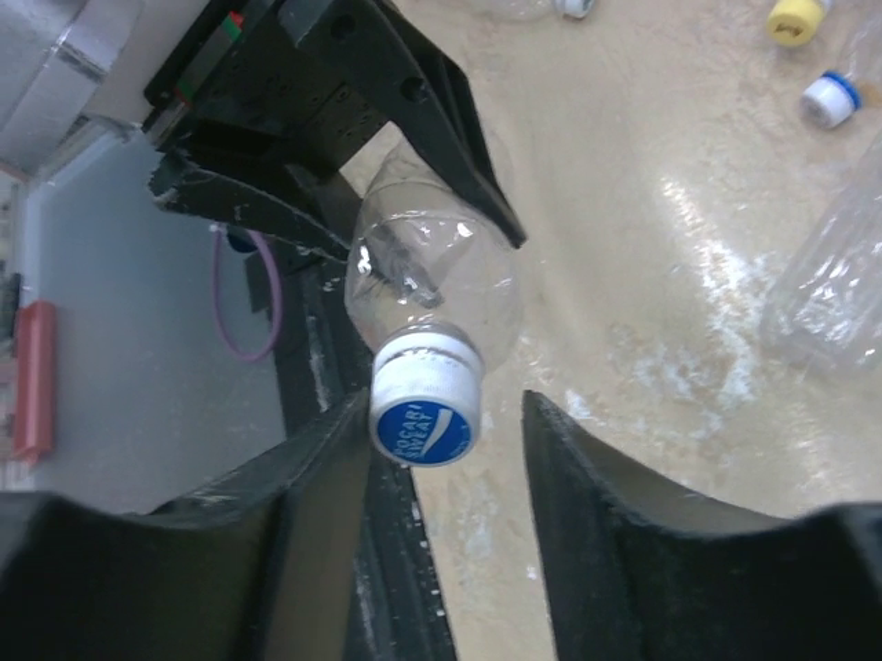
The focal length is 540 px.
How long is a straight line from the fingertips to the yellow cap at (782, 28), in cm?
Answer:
Around 36.0cm.
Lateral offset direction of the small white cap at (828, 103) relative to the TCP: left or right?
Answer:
Right.
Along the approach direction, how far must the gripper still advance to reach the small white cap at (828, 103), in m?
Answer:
Around 0.237m.
